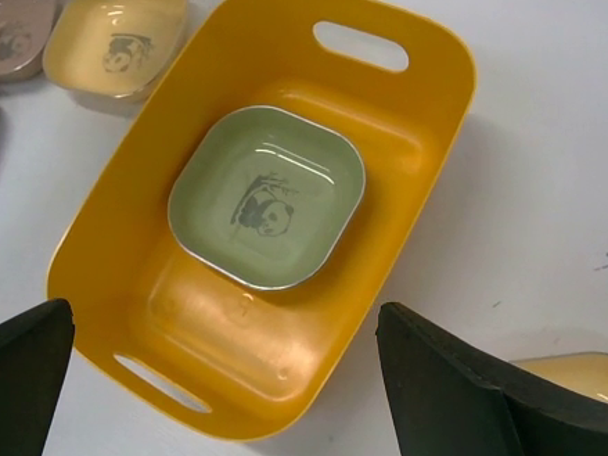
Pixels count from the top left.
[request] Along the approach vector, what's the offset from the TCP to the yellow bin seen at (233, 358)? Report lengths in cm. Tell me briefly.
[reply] Estimated 13.1cm.
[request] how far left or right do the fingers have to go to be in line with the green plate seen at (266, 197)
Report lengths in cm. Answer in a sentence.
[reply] I'd say 2.4cm right.
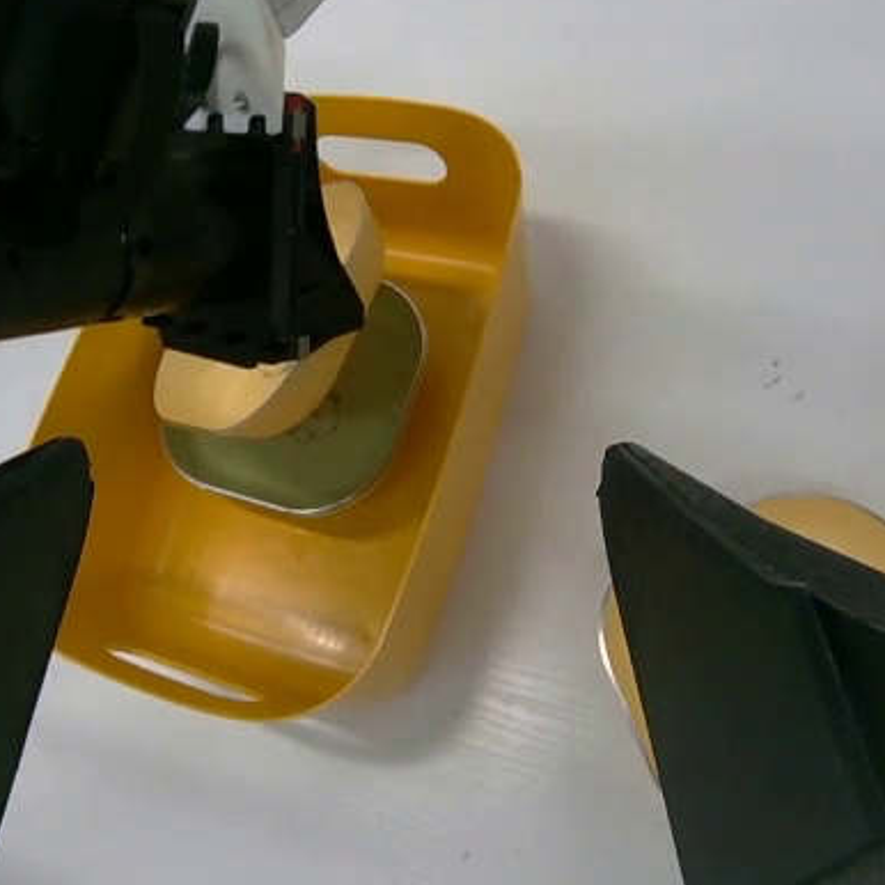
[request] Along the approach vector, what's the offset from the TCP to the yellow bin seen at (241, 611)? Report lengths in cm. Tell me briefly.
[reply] Estimated 12.7cm.
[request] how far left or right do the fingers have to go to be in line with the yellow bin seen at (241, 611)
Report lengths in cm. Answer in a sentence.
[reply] I'd say 6.9cm left.
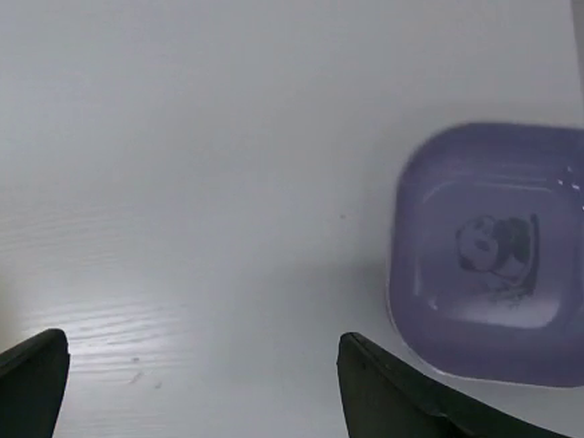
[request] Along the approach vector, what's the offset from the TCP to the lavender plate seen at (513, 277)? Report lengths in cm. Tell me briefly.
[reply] Estimated 11.9cm.
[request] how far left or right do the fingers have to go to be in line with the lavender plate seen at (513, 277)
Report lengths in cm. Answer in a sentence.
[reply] I'd say 18.0cm right.
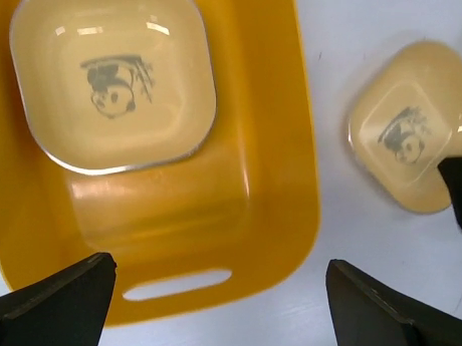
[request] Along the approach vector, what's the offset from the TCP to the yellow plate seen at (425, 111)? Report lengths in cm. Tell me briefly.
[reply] Estimated 26.3cm.
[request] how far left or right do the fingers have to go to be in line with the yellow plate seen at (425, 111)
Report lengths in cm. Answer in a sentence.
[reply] I'd say 20.1cm right.
